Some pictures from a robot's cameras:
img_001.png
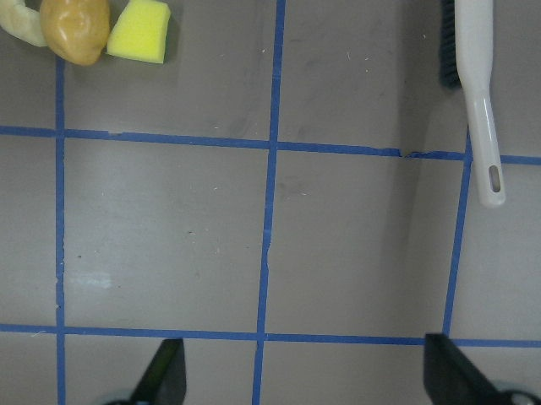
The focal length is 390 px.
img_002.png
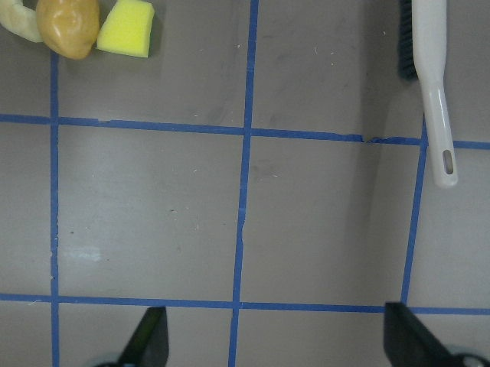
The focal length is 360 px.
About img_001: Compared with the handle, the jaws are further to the left in the image.
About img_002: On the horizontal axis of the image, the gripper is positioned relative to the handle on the left.
